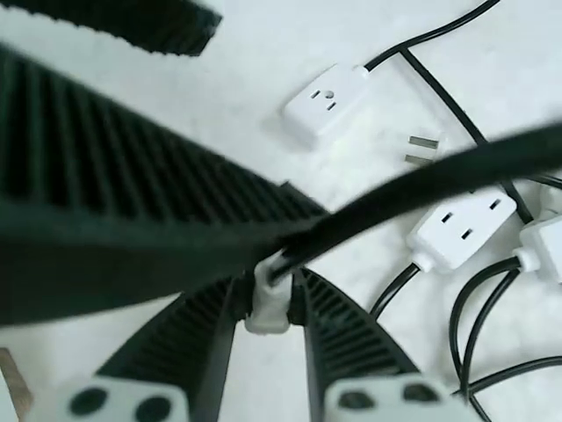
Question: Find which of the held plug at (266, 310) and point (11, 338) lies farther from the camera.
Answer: point (11, 338)

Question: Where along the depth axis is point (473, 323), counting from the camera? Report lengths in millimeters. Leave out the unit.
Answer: 194

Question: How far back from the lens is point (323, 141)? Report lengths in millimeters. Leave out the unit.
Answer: 227

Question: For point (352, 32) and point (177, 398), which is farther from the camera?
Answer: point (352, 32)

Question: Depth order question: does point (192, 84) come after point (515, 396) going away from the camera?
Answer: Yep.

